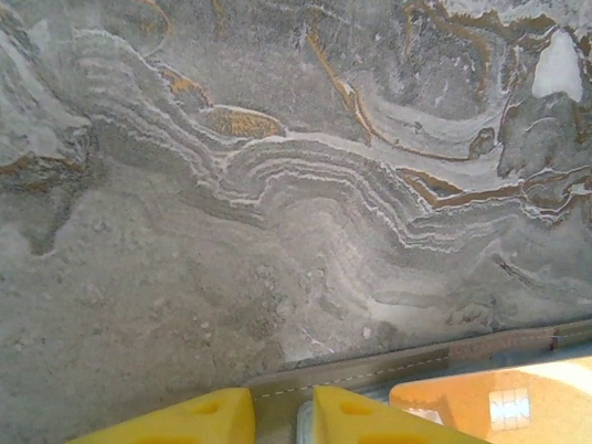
Prompt: Where would you grab the credit card located at 509,423, its left or right side, to pull it out toward the nearest side edge of the image?
Response: right

Prompt: Which way should the card holder located at 432,360 slide to reach the farther side edge of the photo, left or right?
Response: left

